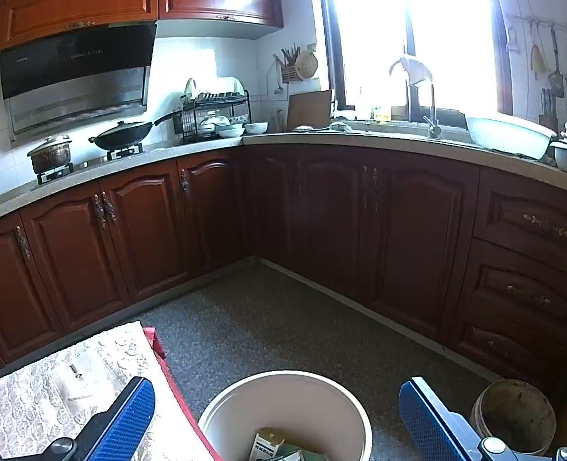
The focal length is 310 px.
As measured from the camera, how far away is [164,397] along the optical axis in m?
0.337

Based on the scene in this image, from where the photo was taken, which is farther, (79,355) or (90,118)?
(90,118)

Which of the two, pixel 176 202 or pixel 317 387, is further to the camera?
pixel 176 202

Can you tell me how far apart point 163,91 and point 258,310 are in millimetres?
1537

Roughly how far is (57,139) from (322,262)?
4.765 ft

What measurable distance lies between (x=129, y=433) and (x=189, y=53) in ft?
7.560

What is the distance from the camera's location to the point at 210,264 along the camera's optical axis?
171.0 centimetres

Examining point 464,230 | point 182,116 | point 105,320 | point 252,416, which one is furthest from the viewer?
point 182,116

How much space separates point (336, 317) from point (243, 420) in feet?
3.064

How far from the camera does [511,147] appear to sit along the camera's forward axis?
775 mm

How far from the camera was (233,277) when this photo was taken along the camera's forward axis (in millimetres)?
1774

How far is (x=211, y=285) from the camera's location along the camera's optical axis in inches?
67.58

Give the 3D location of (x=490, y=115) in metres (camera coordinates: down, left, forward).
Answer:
(-0.439, -0.702, 0.834)

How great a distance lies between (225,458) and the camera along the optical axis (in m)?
0.437

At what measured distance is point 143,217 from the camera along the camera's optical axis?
4.535ft

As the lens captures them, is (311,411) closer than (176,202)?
Yes

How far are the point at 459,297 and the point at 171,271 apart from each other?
1359mm

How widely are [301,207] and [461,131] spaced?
0.865 metres

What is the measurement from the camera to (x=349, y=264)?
133.2 cm

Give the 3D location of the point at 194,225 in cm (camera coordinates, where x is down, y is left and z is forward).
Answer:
(-3.7, 46.8, 158.7)

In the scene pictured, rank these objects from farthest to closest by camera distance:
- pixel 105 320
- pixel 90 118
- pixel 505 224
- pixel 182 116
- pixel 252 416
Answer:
pixel 182 116 → pixel 90 118 → pixel 105 320 → pixel 505 224 → pixel 252 416

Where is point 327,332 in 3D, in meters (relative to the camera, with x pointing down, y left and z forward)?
(0.433, -0.194, 1.258)

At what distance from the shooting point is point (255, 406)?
489 millimetres
